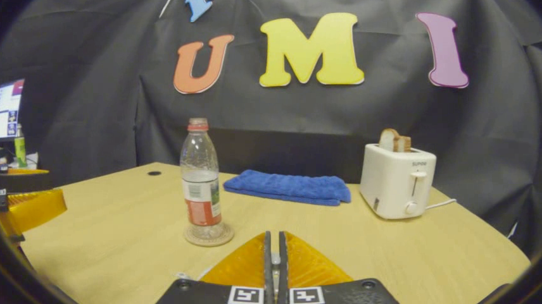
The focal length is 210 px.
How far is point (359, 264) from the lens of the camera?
0.253m

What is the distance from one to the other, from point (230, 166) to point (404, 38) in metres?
0.853

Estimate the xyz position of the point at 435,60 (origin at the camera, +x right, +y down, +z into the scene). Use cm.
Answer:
(52.0, -33.7, 44.5)

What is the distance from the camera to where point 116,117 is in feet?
2.769

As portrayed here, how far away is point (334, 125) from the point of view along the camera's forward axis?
655 millimetres

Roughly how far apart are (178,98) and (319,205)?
791mm

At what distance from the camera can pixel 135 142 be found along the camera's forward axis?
0.969m

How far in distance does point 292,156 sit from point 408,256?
546 millimetres

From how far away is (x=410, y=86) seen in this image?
20.31 inches

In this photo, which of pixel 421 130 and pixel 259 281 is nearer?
pixel 259 281

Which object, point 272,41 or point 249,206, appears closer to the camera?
point 249,206

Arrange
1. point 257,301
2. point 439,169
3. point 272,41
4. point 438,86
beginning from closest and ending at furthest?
point 257,301
point 438,86
point 439,169
point 272,41

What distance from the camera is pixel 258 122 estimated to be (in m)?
0.761

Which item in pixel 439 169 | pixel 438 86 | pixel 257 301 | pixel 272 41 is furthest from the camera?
pixel 272 41

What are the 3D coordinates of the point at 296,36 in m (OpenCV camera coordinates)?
(0.093, -0.483, 0.655)

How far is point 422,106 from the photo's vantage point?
51.5cm

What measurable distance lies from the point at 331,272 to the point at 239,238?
0.295 m

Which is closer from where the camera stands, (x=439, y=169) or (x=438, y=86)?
(x=438, y=86)

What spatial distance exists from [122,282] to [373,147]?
0.628 meters

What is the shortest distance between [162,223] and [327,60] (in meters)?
0.713

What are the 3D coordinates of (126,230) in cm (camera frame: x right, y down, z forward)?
(-28.8, 17.3, 31.1)

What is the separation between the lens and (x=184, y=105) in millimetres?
864

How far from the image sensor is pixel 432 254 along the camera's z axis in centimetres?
22.7
